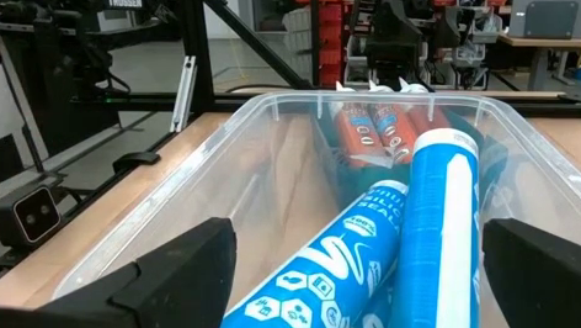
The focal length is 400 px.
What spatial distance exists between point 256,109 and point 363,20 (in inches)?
12.21

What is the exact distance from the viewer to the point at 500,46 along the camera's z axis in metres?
2.31

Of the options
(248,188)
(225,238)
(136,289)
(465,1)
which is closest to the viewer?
(136,289)

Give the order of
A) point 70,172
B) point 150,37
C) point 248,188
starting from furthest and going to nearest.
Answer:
point 70,172 > point 150,37 > point 248,188

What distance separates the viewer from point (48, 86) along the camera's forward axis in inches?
31.52

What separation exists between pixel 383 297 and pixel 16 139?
9.676ft

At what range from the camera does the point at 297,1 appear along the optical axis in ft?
8.94

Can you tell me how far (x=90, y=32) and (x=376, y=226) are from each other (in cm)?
74.2

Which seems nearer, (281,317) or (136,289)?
(136,289)

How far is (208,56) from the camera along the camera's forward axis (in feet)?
2.45

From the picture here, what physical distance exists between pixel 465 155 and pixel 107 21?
88.5 cm

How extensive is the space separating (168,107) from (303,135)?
1.830 feet

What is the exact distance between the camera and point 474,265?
0.20m

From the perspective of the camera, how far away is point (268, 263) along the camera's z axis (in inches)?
13.56

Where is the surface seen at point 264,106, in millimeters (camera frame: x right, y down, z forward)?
(-20, -44, 311)

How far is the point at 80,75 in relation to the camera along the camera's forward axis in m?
0.81

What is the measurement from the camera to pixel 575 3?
1837 mm

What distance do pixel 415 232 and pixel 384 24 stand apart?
38.7cm

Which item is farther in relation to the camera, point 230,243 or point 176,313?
point 230,243

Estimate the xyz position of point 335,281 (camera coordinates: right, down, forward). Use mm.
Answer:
(21, 54, 185)

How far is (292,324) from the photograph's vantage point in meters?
0.16

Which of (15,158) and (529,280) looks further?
(15,158)

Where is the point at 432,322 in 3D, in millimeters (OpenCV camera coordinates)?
(62, 69, 172)
